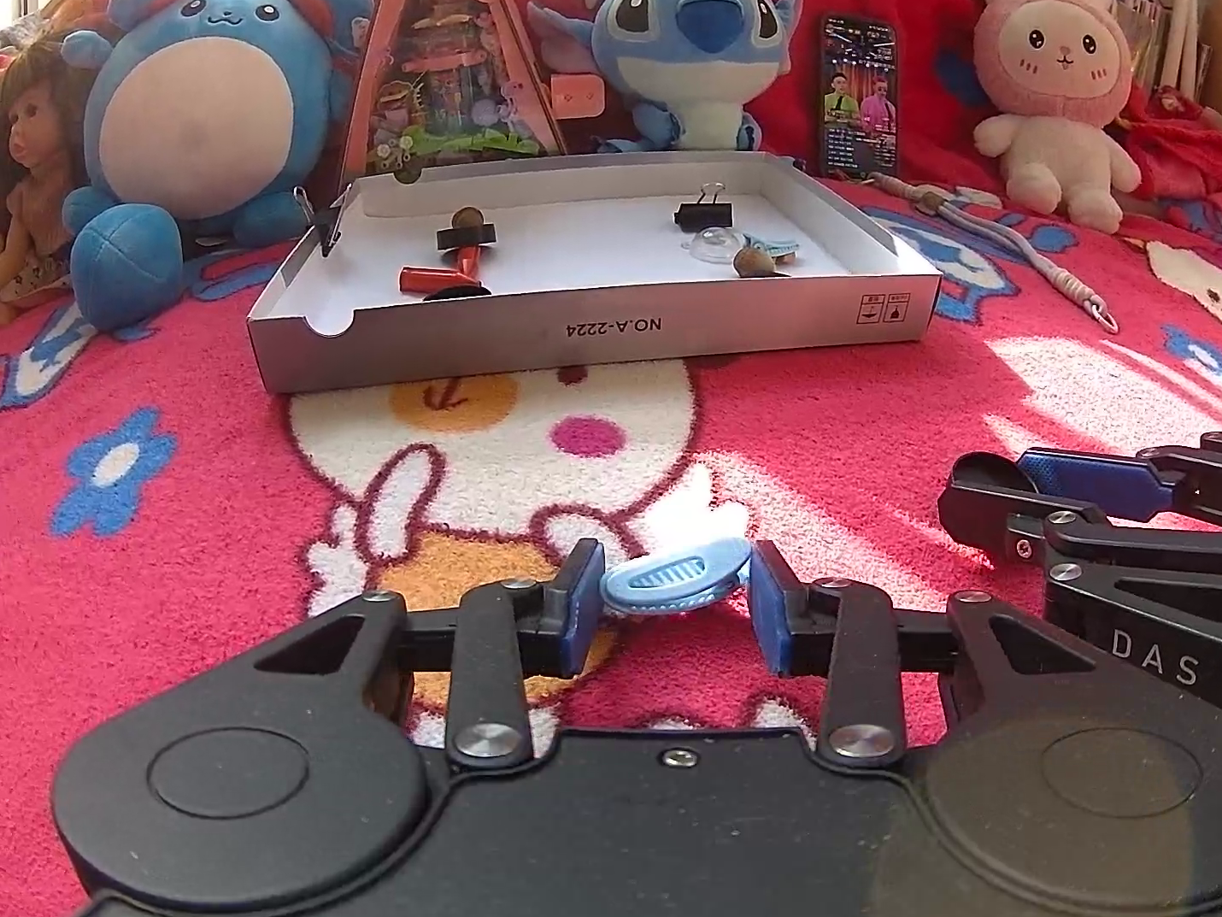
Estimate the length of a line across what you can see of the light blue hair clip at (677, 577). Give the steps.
Real size ≈ 1.5 cm
Opposite edges: (669, 549), (687, 611)
Apparent size = √((687 - 669)² + (611 - 549)²) = 65 px
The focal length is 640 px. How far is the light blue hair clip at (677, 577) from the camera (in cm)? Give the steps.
Distance from the camera = focal length × real size / apparent size = 640 × 1.5 / 65 = 14.8 cm
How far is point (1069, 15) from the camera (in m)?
0.424
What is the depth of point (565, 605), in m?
0.103
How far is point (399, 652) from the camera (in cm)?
8.6
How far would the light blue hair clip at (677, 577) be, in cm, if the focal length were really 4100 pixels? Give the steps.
Distance from the camera = focal length × real size / apparent size = 4100 × 1.5 / 65 = 94.6 cm
